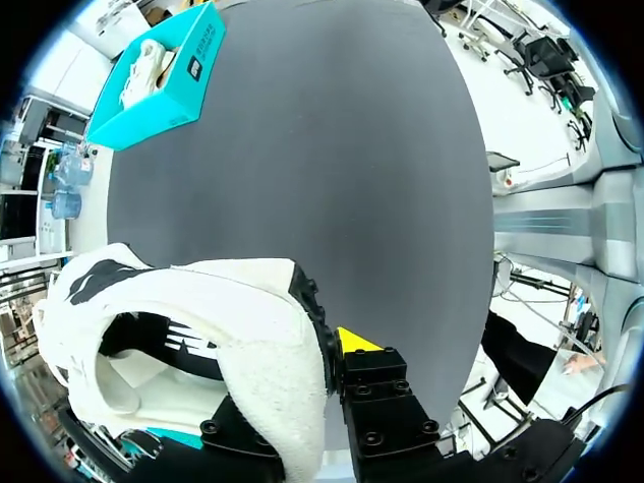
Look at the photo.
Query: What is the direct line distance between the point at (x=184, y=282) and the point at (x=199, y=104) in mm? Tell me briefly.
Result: Around 468 millimeters, point to point.
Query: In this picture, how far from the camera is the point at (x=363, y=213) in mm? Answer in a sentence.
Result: That's 375 millimeters.
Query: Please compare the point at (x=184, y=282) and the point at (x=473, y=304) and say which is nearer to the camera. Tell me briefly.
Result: The point at (x=184, y=282), by the look of it.
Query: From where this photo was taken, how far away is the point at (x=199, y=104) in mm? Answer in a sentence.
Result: It's 344 millimeters away.
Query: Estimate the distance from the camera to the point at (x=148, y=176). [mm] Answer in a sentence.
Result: I'd estimate 360 millimeters.
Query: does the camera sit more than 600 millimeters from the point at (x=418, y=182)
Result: no
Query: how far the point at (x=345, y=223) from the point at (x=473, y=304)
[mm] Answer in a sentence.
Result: That's roughly 357 millimeters.
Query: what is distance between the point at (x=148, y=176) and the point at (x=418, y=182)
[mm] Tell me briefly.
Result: Roughly 589 millimeters.
